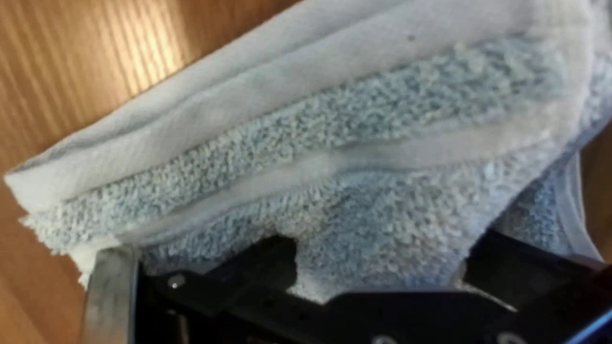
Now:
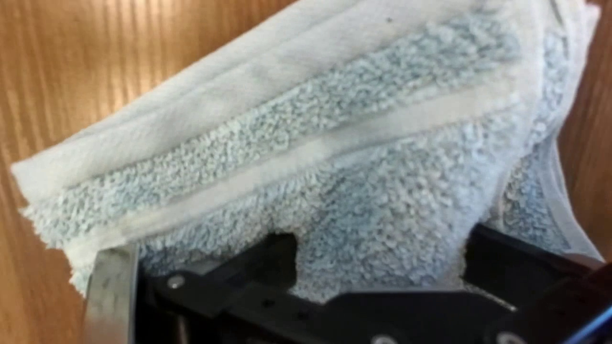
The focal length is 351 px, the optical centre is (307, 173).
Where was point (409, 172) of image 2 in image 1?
moved
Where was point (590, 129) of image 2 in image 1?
out of view
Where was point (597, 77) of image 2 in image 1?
out of view
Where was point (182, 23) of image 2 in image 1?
out of view
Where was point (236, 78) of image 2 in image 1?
moved
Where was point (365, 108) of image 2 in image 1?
moved
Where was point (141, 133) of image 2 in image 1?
moved
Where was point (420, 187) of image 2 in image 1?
moved
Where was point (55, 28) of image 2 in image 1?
out of view
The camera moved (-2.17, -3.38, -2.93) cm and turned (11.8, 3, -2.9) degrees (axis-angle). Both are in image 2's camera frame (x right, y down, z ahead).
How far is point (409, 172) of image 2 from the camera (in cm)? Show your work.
In image 1: it moved, so can't triangulate
Depth: about 11.6 cm
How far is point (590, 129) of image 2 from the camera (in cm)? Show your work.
In image 1: out of view, so can't triangulate
Depth: about 13.4 cm
